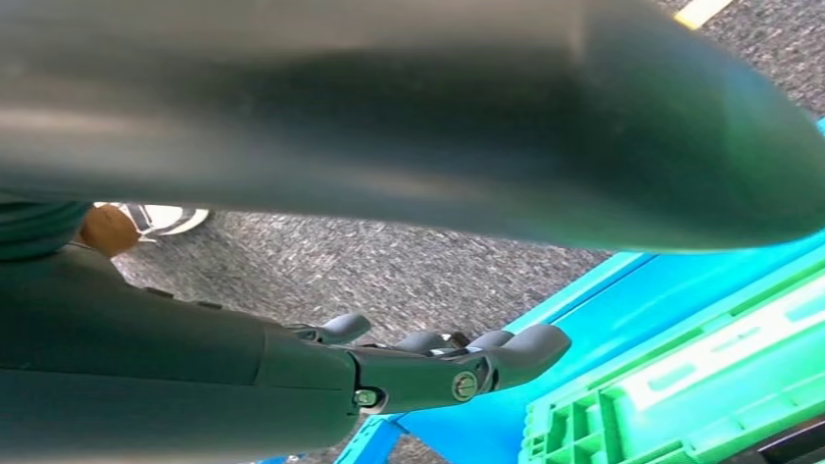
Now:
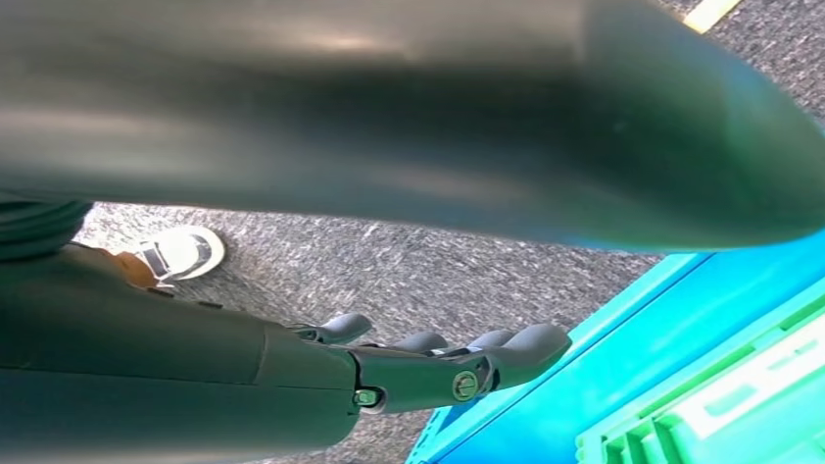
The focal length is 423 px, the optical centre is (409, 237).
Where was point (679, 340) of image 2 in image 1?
[636, 320]
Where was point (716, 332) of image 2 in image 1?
[671, 314]
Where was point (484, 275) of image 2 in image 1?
[463, 247]
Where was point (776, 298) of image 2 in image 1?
[730, 285]
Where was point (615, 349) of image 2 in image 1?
[575, 325]
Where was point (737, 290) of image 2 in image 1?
[695, 276]
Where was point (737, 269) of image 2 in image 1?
[697, 255]
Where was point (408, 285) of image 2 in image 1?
[387, 253]
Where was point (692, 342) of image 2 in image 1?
[648, 323]
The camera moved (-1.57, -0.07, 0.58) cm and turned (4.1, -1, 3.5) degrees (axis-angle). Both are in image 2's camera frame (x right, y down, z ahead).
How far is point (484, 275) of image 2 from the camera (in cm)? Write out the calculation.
In image 1: (463, 247)
Lens distortion: small
Corrected for the turn = (463, 247) rotated by (-4.1, 1, -3.5) degrees = (472, 274)
Shift in x = 472 − 484 = -12 px
Pixels from centre = 472 − 409 = 63 px
Depth = (focal length × move right − pixels from centre × move ahead) ÷ shift = (423 × (-1.57) − 63 × 0.58) ÷ (-12) = (-664.11 − 36.54) ÷ (-12) = -700.65 ÷ (-12) = 58.4 cm
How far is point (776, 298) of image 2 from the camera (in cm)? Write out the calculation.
In image 1: (730, 285)
Lens distortion: small
Corrected for the turn = (730, 285) rotated by (-4.1, 1, -3.5) degrees = (748, 296)
Shift in x = 748 − 776 = -28 px
Pixels from centre = 748 − 409 = 339 px
Depth = (focal length × move right − pixels from centre × move ahead) ÷ shift = (423 × (-1.57) − 339 × 0.58) ÷ (-28) = (-664.11 − 196.62) ÷ (-28) = -860.73 ÷ (-28) = 30.7 cm
